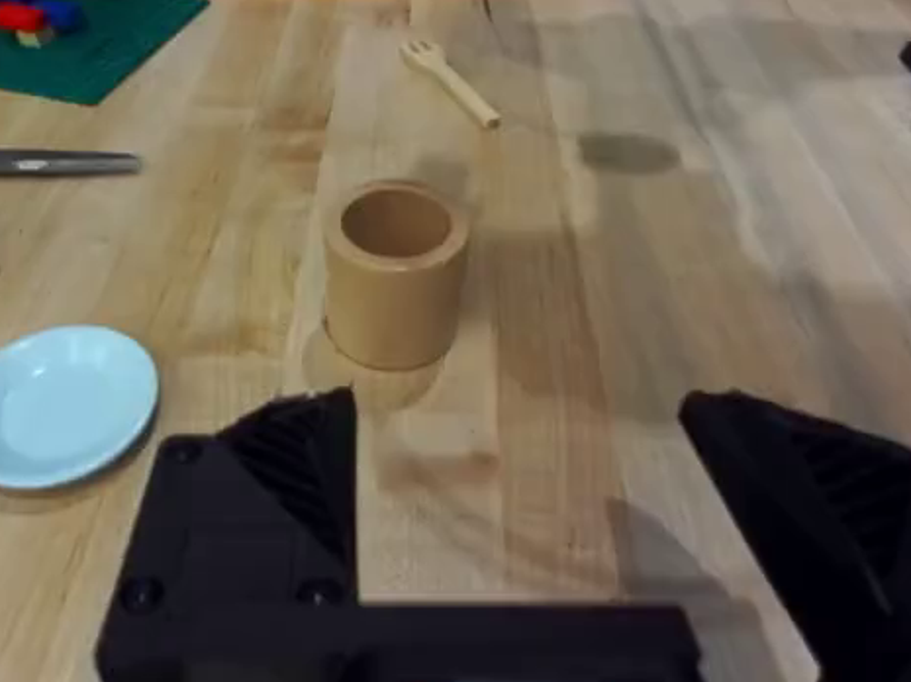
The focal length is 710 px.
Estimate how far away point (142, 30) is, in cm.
50.9
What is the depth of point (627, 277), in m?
0.341
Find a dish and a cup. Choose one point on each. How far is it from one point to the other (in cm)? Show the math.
Dish: at (53, 402), depth ≈ 28.6 cm
Cup: at (396, 273), depth ≈ 26.3 cm
Offset across the image ≈ 14.5 cm
Depth offset = 28.6 − 26.3 = 2.3 cm
Total distance = √(offset across the image² + depth offset²) = √(14.5² + 2.3²) = 14.7 cm
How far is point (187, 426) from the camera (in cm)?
28.4
